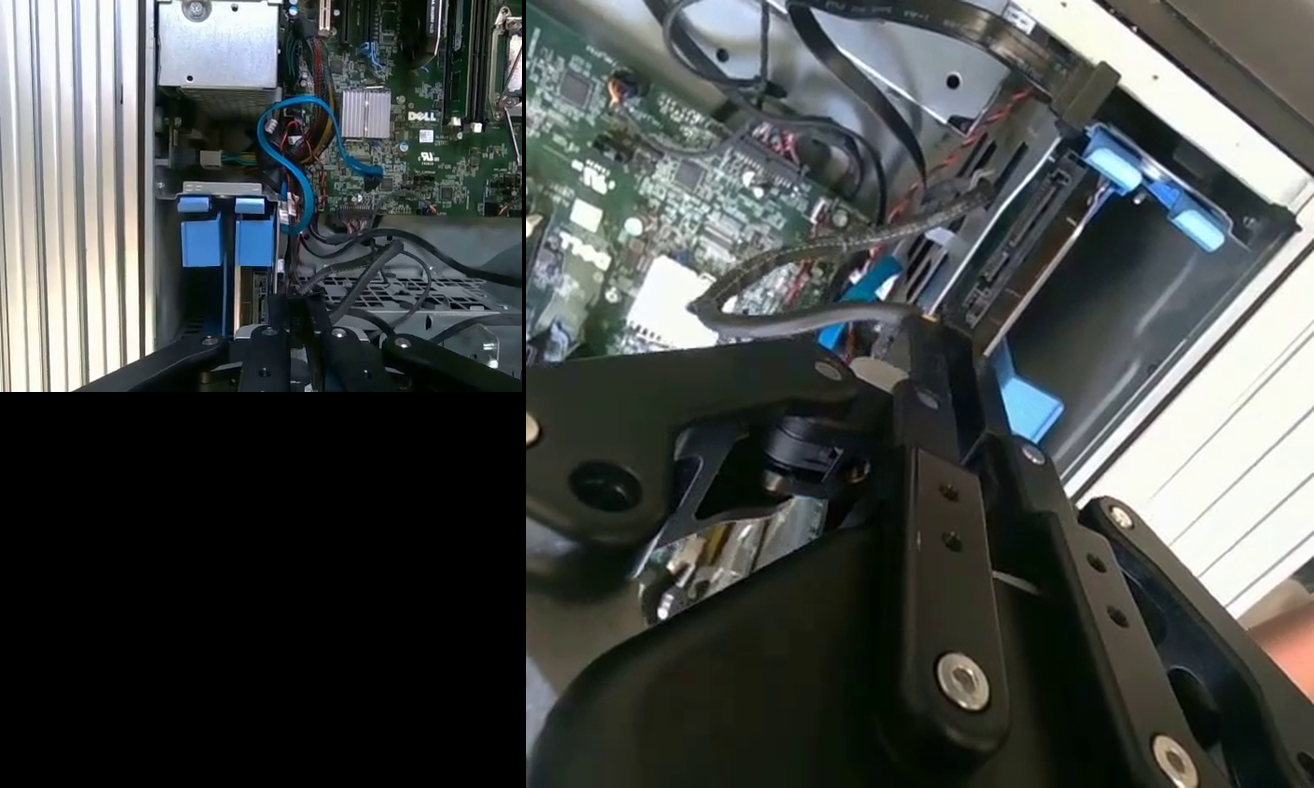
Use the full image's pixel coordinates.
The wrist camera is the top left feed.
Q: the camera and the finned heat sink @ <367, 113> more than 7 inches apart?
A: Yes.
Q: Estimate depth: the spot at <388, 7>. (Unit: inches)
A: I'd estimate 13.0 inches.
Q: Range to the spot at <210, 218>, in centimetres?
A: 21.1 centimetres.
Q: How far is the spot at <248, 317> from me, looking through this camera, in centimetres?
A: 21.5 centimetres, roughly.
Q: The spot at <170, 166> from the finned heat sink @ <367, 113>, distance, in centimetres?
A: Just about 19.7 centimetres.
